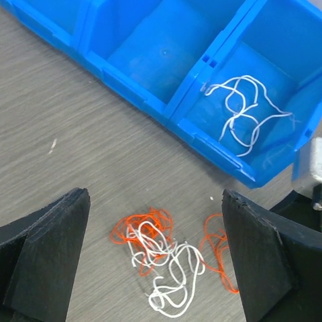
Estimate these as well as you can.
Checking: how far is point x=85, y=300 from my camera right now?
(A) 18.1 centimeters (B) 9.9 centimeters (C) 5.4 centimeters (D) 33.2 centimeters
D
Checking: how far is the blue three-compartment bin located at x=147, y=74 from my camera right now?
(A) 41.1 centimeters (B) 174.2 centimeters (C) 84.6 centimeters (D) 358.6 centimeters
A
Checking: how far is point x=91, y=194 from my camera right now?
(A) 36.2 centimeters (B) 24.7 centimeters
A
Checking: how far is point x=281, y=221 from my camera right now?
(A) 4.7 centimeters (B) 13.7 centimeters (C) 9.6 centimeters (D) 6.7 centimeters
C
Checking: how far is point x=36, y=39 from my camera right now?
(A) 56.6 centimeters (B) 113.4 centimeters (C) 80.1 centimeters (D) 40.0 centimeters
D
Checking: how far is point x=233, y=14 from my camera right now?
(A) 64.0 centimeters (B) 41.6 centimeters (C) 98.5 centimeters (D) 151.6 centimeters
B
